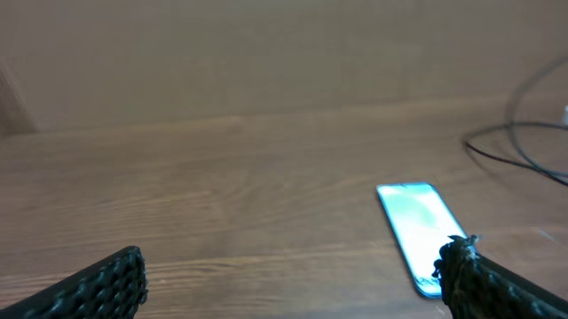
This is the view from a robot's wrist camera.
fingertip-to-phone lateral offset (mm; use signs: + is right)	163
fingers to the phone forward along the gripper's pointing direction (mm)	201
